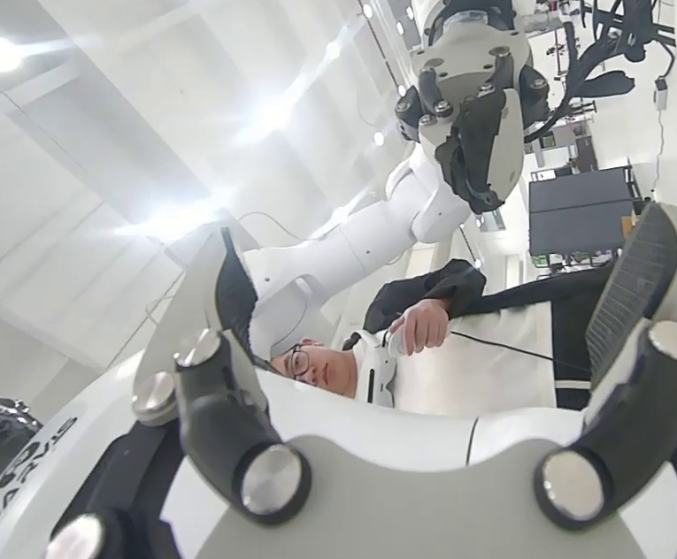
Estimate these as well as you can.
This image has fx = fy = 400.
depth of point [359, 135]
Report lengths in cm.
about 614.4 centimetres
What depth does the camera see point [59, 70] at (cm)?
about 398.4 centimetres
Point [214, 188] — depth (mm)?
about 4865 millimetres
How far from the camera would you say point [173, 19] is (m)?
about 4.262 metres
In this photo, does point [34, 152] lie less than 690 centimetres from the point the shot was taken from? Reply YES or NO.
YES
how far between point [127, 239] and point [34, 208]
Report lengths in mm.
about 779 millimetres
